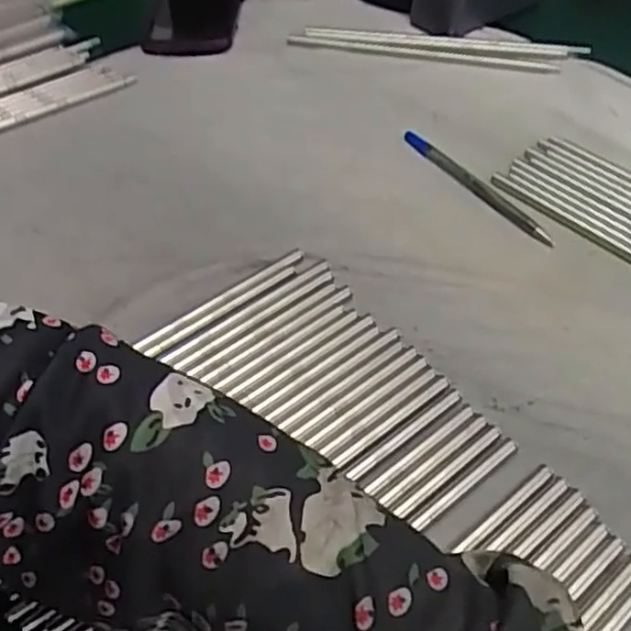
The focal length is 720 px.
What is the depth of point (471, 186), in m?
0.478
